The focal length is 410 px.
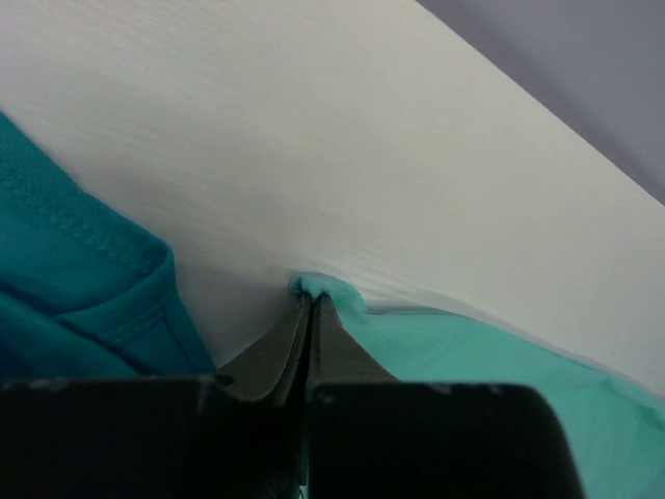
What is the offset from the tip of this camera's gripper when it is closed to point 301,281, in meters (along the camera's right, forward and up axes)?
(-0.006, 0.002, 0.007)

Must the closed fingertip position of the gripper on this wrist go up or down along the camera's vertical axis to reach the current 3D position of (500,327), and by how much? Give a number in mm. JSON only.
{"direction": "down", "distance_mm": 21}

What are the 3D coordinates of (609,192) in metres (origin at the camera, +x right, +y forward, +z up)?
(0.173, 0.251, 0.038)

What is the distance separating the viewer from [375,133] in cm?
16.3

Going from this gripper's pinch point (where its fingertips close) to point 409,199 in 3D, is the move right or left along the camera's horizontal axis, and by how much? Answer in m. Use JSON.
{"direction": "right", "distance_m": 0.039}

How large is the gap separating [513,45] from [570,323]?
0.162 meters

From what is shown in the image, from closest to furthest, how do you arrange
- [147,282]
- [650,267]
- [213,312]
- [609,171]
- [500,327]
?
[147,282]
[213,312]
[500,327]
[609,171]
[650,267]

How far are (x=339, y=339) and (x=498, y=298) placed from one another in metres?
0.139

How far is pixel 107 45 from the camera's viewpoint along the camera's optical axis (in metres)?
0.115

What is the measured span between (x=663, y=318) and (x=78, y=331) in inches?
14.86

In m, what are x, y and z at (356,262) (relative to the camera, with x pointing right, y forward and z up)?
(0.011, 0.164, -0.003)

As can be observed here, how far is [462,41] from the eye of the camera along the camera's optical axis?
18.1cm

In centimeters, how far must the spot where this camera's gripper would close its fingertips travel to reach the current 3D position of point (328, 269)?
1.5

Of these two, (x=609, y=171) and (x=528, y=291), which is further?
(x=609, y=171)

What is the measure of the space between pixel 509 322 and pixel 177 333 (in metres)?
0.169

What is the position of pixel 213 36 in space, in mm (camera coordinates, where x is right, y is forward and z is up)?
(-37, 129, 69)

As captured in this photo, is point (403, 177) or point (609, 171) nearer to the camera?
point (403, 177)

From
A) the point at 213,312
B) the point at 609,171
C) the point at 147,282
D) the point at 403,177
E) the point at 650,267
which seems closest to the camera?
the point at 147,282

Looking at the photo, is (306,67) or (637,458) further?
(637,458)

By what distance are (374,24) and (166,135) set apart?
9.2cm

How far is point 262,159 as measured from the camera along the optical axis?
0.141 m

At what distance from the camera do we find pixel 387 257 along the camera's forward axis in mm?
171

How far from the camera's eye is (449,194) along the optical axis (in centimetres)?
18.5

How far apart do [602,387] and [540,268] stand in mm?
110

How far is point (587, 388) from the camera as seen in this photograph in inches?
10.15

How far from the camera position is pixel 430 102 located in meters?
0.175

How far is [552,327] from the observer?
9.26 inches
